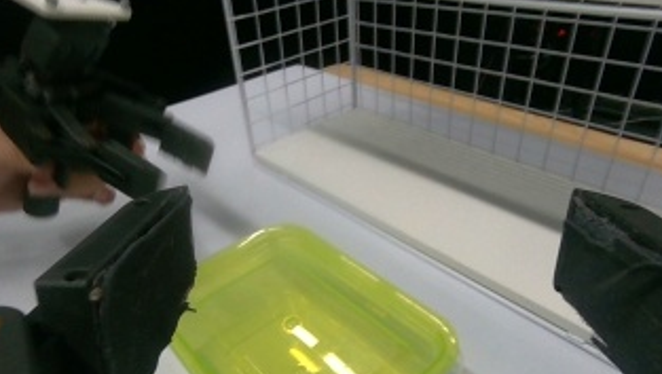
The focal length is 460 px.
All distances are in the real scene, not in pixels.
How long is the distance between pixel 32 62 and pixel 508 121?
0.44 m

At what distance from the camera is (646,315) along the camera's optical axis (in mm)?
71

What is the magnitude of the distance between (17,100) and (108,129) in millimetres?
62

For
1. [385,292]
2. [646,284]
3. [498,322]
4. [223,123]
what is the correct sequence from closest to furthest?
[646,284] < [385,292] < [498,322] < [223,123]

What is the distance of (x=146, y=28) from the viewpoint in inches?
36.42

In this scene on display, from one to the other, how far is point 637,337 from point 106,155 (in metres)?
0.26

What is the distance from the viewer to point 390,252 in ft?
1.17

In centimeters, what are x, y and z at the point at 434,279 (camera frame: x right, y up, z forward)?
(7.4, -6.7, 32.8)

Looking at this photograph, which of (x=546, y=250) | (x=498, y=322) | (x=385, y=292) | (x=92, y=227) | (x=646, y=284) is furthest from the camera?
(x=92, y=227)

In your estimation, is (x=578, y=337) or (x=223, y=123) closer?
(x=578, y=337)

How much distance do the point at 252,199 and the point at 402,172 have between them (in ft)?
0.47

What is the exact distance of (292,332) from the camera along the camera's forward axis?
29.4cm

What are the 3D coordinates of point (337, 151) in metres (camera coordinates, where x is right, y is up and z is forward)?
(0.006, 0.037, 0.474)

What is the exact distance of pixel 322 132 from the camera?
51.6 cm

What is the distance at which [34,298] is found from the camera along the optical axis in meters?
0.33

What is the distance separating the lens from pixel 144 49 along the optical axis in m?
0.94

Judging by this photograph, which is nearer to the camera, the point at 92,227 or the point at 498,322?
the point at 498,322

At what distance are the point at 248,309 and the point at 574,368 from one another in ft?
0.66

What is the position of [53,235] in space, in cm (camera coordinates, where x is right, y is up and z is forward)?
(-24.4, -4.3, 40.1)

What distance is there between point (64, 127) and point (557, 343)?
321 millimetres

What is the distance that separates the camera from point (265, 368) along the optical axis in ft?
0.89

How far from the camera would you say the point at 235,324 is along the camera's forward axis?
301 millimetres

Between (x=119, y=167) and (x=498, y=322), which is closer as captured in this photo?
(x=119, y=167)
